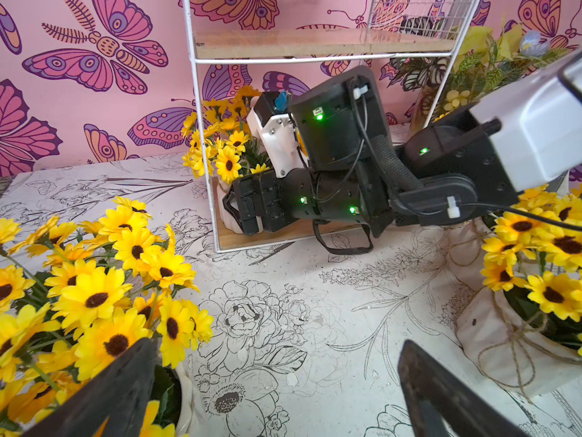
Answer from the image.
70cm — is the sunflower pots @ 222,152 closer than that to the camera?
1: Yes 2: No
1
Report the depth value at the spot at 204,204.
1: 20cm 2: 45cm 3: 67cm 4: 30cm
2
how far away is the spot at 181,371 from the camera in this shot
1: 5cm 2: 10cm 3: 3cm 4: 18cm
4
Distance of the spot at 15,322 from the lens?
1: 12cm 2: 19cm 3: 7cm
1
